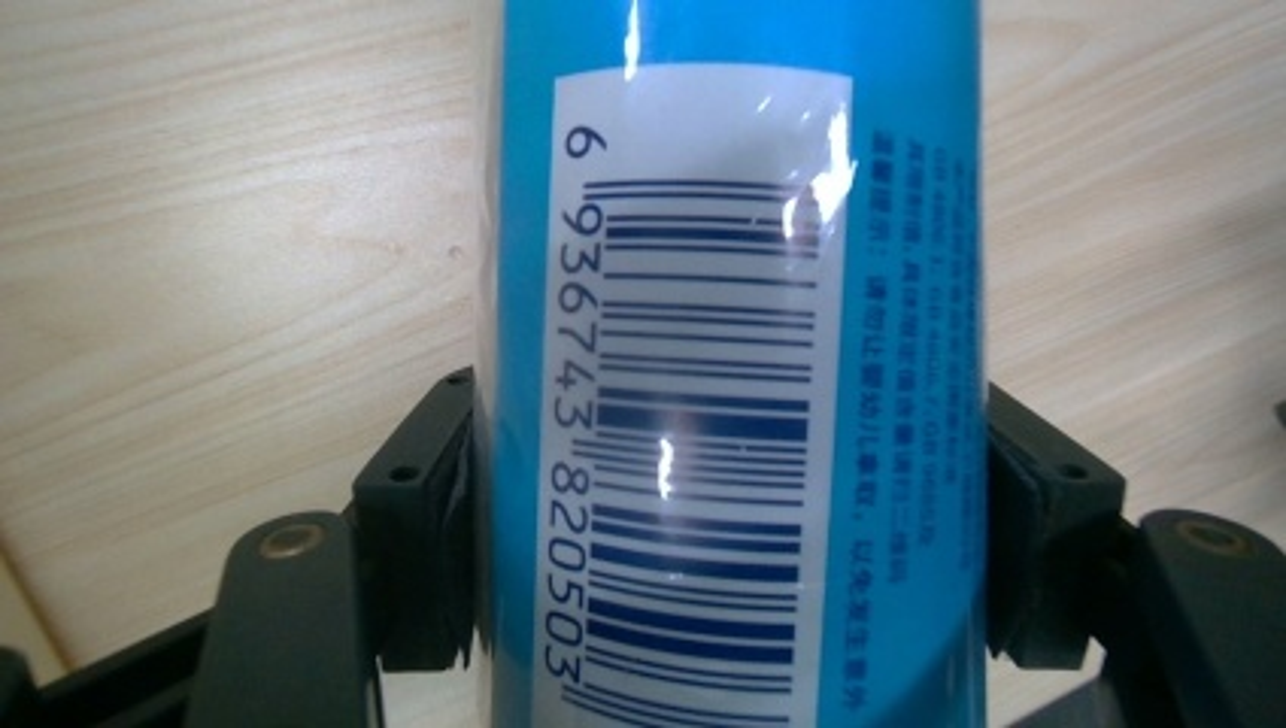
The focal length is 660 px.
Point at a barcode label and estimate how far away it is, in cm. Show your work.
Pixel: (702, 174)
Opposite edges: (547, 390), (832, 403)
Apparent size = sqrt((832 - 547)**2 + (403 - 390)**2) = 285 px
Physical size ~ 2.7 cm
Distance = focal length * physical size / apparent size = 660 * 2.7 / 285 = 6.3 cm
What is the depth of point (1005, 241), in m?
0.228
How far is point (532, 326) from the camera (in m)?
0.065
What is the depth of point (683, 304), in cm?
5.9
